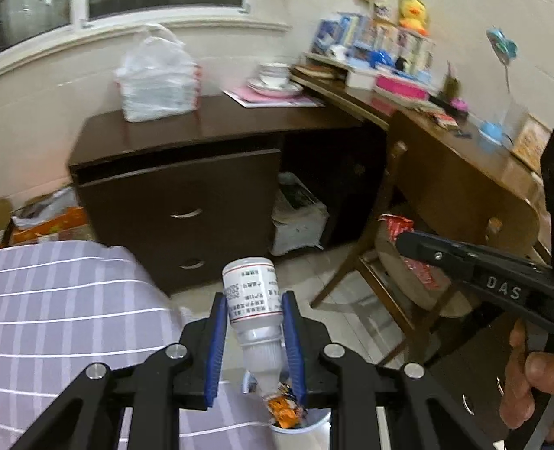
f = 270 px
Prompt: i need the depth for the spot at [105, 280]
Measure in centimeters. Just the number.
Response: 22.1

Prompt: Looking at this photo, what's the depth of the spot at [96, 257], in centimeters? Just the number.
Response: 24.0

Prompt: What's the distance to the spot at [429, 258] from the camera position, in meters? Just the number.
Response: 0.156

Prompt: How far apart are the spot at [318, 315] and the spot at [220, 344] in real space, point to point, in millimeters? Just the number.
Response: 985

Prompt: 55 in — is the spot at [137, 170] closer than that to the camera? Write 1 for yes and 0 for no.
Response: 1

